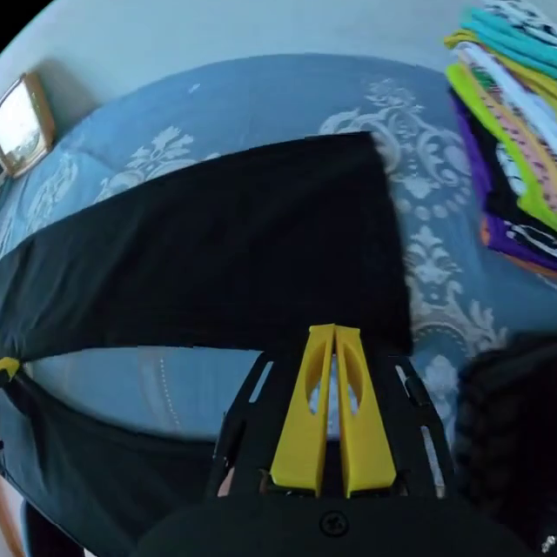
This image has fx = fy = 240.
Input: Could you estimate how far pixel (489, 191) is from the camera? No need to be exact.
Output: 24 cm
Input: what depth is pixel (378, 236) at
No need to be exact.
Output: 30 cm
Input: If I'm looking through this camera, how far away is pixel (257, 223)? No need to be exact.
Output: 34 cm
Input: Camera distance of pixel (181, 375)? No need to be exact.
Output: 29 cm
